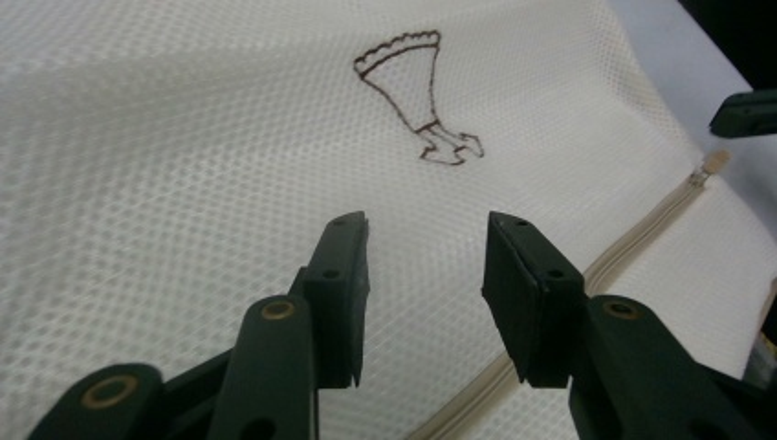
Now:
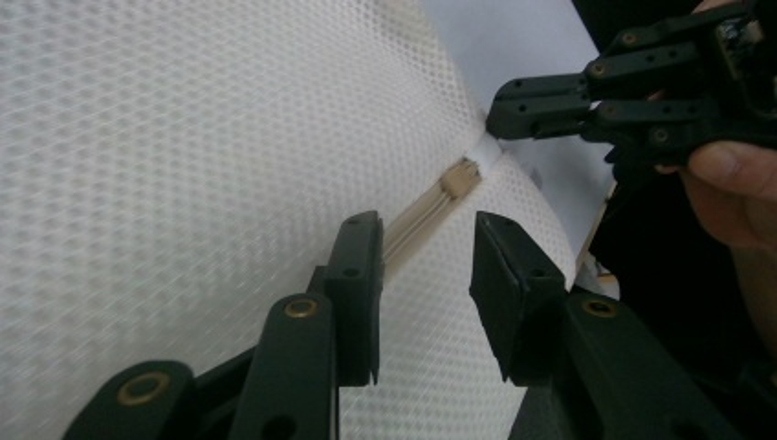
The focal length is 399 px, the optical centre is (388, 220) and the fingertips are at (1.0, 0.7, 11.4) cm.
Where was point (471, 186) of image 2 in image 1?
[693, 197]
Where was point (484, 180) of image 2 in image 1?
[704, 192]
